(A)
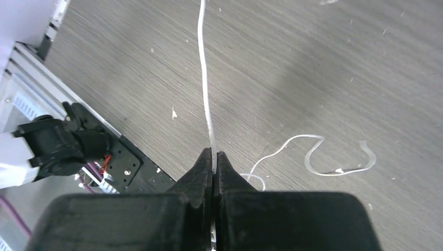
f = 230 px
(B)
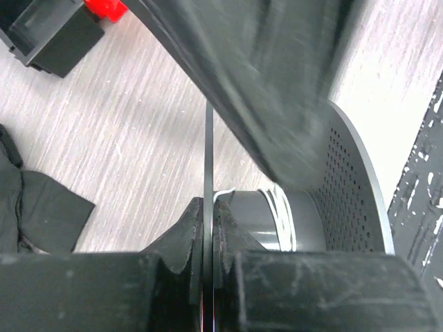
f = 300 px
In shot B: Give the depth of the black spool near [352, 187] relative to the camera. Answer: 13.1 centimeters
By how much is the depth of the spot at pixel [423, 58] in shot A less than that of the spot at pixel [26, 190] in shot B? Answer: 16.1 centimeters
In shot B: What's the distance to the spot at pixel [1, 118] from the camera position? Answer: 48.2 centimeters
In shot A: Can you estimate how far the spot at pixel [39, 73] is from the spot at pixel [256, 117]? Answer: 48.9 centimeters
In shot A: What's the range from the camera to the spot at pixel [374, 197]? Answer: 32.1 centimeters
